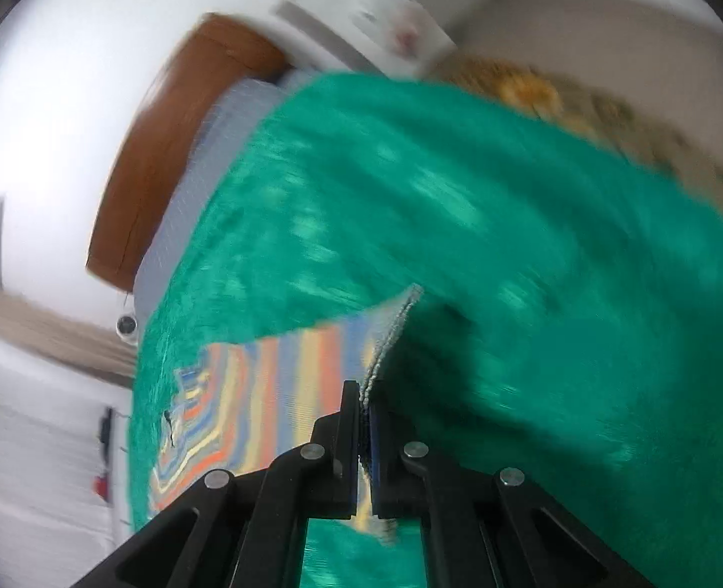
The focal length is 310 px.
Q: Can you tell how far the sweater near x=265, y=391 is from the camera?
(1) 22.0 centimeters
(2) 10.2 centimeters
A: 1
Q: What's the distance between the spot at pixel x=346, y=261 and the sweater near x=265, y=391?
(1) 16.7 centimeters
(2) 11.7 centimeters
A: 2
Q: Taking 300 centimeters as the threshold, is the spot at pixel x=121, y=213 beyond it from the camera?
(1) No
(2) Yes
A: 1
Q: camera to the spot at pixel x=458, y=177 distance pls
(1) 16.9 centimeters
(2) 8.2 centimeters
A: 1
